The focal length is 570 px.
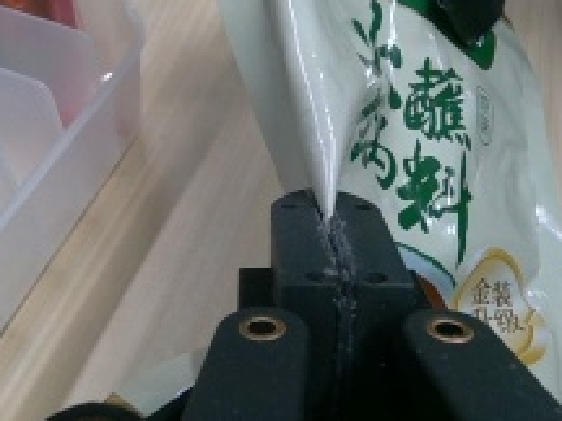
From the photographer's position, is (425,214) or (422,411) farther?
(425,214)

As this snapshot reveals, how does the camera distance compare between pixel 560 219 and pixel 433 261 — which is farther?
pixel 560 219

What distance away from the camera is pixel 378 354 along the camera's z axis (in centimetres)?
8.1

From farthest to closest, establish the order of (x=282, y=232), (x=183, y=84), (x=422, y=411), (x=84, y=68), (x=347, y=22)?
(x=183, y=84) > (x=84, y=68) > (x=347, y=22) > (x=282, y=232) > (x=422, y=411)

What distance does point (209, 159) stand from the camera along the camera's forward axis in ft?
0.78

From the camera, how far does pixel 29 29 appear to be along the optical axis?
0.19 metres

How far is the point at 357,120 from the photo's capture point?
120 millimetres

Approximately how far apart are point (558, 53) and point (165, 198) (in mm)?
223

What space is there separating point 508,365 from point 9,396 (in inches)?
6.36

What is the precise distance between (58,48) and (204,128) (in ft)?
0.24

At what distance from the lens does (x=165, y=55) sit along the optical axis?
27.2cm

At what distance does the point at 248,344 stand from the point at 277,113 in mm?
58

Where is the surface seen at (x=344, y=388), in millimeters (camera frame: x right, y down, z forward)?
(9, 25, 81)

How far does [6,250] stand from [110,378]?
0.05m

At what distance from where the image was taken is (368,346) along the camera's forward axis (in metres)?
0.08

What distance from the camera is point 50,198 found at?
17.7 cm

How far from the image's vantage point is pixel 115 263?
0.675 ft

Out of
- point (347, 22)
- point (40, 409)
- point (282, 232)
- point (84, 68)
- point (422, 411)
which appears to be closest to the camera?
point (422, 411)

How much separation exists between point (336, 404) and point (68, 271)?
5.81 inches

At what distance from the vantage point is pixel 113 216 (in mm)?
217

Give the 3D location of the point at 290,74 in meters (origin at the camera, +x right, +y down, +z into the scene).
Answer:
(0.002, -0.025, 0.103)

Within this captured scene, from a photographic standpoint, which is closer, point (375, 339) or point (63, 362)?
point (375, 339)

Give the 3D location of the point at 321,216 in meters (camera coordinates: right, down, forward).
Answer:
(0.007, 0.001, 0.102)
